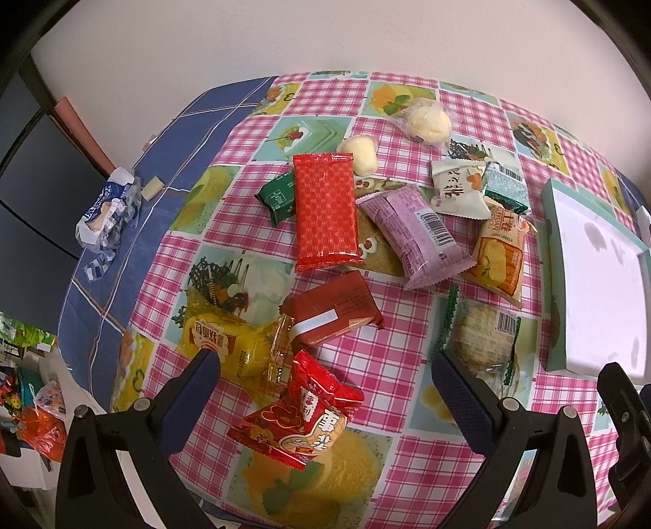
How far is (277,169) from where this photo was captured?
283mm

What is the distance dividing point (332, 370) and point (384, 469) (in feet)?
0.31

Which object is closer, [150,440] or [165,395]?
[150,440]

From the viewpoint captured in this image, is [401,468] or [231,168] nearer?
[401,468]

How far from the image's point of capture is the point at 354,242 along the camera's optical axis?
215 mm

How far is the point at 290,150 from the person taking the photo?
0.29 meters

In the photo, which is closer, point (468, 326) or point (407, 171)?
point (468, 326)

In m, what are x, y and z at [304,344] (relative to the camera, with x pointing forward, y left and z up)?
(0.180, 0.015, -0.047)

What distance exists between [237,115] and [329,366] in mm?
439

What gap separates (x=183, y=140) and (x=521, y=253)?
54.4 cm

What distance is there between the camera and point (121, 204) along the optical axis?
0.25m

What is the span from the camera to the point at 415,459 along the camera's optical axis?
0.490ft

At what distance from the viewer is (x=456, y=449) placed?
14.7 centimetres

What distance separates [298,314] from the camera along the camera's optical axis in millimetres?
185

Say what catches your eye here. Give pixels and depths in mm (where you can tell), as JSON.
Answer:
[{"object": "red candy packet", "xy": [303, 415], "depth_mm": 129}, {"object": "crumpled blue-and-white wrapper", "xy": [108, 208]}, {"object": "orange pack", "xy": [499, 252], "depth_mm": 174}, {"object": "yellow bread pack", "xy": [232, 340], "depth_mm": 160}, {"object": "dark red bar", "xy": [334, 313], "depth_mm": 183}, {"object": "purple pack", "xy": [415, 236], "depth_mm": 185}]

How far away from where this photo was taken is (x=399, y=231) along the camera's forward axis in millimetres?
194

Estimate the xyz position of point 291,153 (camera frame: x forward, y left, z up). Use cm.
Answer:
(29.2, 4.3, 16.3)

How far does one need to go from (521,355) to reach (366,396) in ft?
0.48
